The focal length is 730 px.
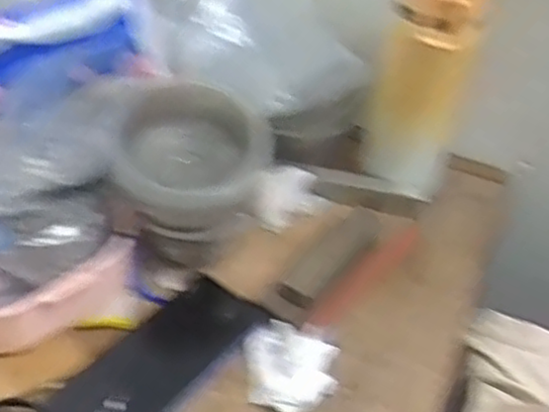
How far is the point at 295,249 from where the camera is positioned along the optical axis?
625mm

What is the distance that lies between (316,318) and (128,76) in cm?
23.9

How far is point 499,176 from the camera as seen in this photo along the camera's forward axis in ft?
2.373

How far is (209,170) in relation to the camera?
1.959 ft

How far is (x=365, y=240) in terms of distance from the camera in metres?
0.634

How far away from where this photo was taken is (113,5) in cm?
55.5

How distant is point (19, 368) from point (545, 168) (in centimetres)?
51.2

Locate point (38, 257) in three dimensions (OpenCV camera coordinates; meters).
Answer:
(-0.171, 0.037, 0.522)

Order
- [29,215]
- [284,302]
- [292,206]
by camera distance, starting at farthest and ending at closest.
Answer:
[292,206] → [284,302] → [29,215]

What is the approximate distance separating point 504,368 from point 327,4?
1.160ft

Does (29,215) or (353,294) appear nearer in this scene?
(29,215)

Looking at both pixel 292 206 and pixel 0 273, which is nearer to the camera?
pixel 0 273

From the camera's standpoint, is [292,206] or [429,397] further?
[292,206]

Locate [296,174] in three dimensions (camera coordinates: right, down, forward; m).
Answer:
(0.019, -0.028, 0.653)

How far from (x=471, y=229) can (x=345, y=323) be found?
0.647 ft

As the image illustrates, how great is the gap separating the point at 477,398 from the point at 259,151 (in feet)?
0.842

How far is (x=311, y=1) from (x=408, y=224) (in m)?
0.224

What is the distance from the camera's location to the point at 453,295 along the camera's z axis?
0.628 metres

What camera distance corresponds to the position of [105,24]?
54.8 cm

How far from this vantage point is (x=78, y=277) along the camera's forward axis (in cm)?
52.0

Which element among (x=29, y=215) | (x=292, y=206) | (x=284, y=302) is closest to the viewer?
(x=29, y=215)

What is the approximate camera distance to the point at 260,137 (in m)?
0.586

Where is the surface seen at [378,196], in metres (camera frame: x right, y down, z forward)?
(0.093, -0.008, 0.653)
